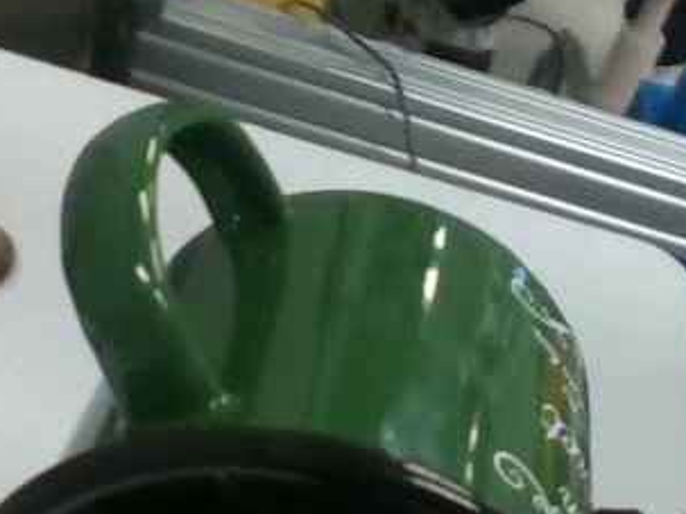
Camera-to-point (295,180) range?
[1] 73.5 cm [2] 39.3 cm [3] 137.5 cm
1

Let me know whether point (347,406) is farther from the camera than 21 cm.
[1] Yes [2] No
2

what depth is point (358,44) at
[1] 185.2 cm [2] 96.0 cm
2

distance camera point (639,318)
[1] 72.3 cm [2] 33.2 cm
1

Find the distance between point (639,318) and point (419,370).
[1] 59.3 cm [2] 98.1 cm [3] 162.3 cm
1

Point (419,370) or point (324,39): which one is nearer the camera?
[1] point (419,370) [2] point (324,39)
1

